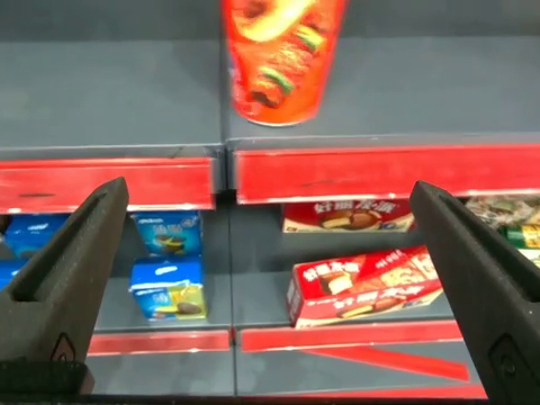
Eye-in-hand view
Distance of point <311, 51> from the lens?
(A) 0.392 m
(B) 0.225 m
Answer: (B)
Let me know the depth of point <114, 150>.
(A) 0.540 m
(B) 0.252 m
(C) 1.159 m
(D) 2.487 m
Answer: (B)
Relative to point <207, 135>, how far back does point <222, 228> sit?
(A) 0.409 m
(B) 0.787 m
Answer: (A)
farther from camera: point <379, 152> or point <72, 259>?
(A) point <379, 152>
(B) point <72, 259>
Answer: (A)
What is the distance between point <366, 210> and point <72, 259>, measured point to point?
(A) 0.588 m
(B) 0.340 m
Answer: (A)
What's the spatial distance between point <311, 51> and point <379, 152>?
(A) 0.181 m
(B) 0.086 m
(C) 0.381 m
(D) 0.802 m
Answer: (B)
